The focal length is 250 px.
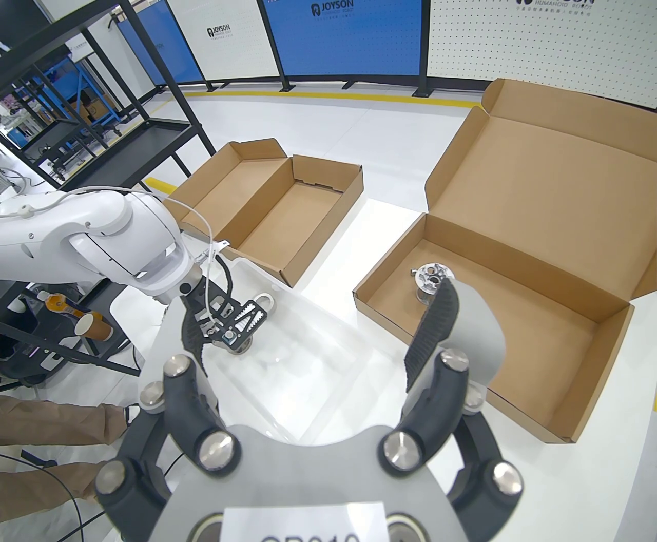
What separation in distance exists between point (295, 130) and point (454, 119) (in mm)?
1090

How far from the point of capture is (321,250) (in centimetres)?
54.0

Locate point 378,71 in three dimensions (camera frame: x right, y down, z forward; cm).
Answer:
(43.4, -145.9, 171.7)

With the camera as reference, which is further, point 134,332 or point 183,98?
point 183,98

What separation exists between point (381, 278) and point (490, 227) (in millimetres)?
194

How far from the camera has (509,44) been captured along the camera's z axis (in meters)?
1.197

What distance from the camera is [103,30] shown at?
2422 mm

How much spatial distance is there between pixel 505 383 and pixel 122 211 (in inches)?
20.79

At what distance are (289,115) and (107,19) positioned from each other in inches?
104.03

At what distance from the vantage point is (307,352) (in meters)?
0.433

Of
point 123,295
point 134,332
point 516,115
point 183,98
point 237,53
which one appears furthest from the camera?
point 237,53

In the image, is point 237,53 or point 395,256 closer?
point 395,256

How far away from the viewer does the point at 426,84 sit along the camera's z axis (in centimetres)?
161.1

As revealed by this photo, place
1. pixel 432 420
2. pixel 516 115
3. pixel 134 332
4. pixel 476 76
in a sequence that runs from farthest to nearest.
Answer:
pixel 476 76, pixel 134 332, pixel 516 115, pixel 432 420

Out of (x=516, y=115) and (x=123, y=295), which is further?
(x=123, y=295)

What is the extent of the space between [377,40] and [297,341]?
6.765ft

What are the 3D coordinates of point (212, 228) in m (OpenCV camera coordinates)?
(-0.255, -0.101, 0.592)

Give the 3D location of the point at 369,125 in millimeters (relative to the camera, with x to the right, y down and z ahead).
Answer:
(340, -982, 1625)

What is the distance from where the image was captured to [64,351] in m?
0.710

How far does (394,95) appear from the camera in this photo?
69.05 inches

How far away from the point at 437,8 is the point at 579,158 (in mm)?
1632

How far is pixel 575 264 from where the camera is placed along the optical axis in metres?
0.324

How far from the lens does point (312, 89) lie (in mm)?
2132
